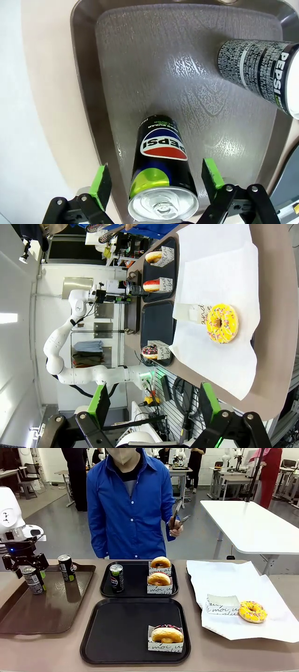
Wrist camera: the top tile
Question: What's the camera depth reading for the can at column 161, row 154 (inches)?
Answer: 5 inches

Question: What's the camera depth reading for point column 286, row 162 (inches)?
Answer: 10 inches

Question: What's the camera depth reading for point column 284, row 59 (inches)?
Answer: 3 inches

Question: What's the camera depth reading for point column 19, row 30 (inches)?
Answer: 6 inches

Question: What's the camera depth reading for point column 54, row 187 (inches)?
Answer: 11 inches

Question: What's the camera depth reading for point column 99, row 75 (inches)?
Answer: 7 inches

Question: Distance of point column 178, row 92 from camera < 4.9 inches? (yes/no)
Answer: no

